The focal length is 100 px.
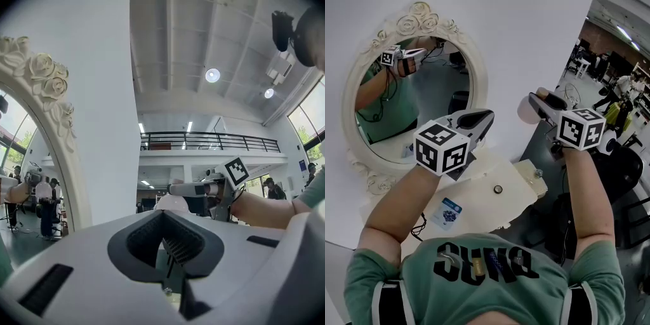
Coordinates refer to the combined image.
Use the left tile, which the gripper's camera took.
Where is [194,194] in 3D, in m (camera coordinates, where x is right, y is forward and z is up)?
(0.068, 0.193, -0.067)

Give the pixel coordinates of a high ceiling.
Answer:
(173, 63)

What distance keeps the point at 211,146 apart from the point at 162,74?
143.69 inches

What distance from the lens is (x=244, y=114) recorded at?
3.71m

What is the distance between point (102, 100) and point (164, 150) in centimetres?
267.2

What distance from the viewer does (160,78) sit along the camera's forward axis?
3417 mm

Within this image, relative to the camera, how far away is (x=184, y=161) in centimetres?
281.9

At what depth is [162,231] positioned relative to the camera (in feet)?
0.32

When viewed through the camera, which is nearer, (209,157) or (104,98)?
(104,98)

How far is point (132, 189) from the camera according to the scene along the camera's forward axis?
727 millimetres

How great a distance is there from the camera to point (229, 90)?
3408mm

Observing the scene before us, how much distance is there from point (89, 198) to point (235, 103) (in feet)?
19.88

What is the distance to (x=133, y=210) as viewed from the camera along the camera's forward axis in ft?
2.31

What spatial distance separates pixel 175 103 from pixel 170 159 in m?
2.79

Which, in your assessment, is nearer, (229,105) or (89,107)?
(89,107)

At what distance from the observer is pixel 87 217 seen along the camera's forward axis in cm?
20.5

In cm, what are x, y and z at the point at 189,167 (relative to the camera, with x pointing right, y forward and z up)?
(78.8, 273.9, -15.9)

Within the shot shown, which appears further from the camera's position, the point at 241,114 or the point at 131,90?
the point at 241,114
